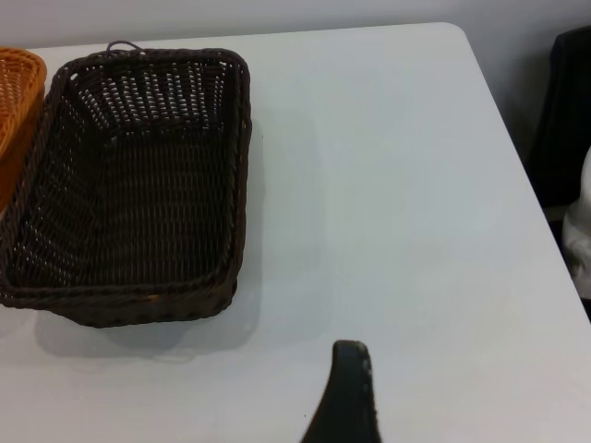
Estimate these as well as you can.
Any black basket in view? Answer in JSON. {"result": true}
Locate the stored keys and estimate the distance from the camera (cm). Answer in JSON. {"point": null, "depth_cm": null}
